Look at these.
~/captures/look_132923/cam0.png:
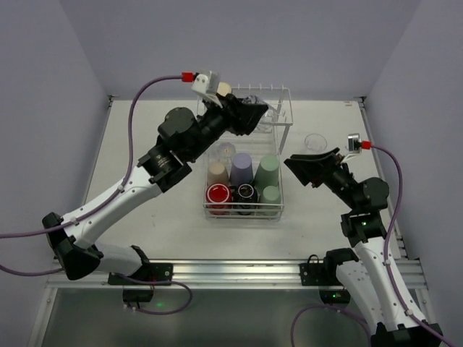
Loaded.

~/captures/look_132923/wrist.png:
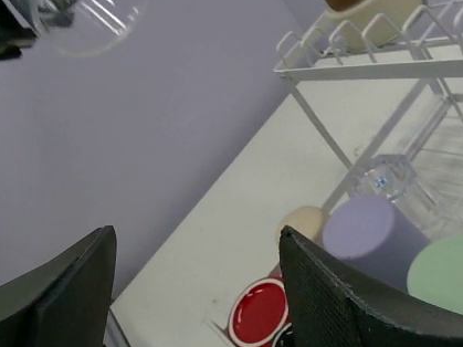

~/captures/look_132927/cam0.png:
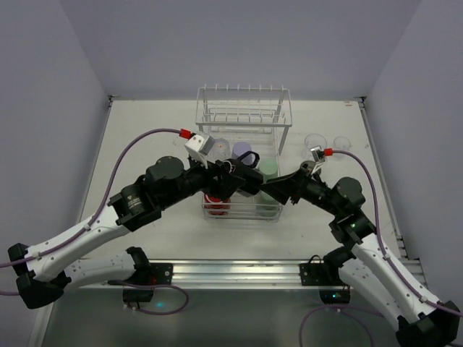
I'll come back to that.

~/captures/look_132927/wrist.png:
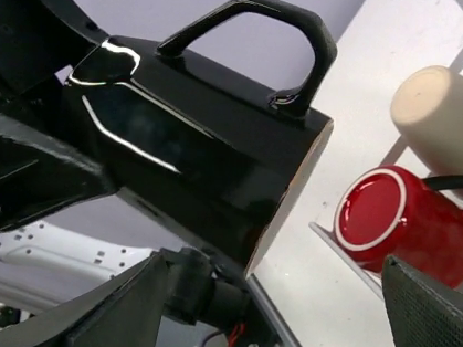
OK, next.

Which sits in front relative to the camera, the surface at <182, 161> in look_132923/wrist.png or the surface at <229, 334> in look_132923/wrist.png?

surface at <229, 334> in look_132923/wrist.png

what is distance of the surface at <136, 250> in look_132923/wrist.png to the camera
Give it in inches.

36

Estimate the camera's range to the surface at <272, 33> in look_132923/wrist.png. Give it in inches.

39

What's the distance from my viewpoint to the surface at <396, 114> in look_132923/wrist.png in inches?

20

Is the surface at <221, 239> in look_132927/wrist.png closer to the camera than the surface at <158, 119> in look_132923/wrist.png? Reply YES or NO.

YES

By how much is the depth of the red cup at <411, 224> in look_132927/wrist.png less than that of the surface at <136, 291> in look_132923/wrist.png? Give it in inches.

21

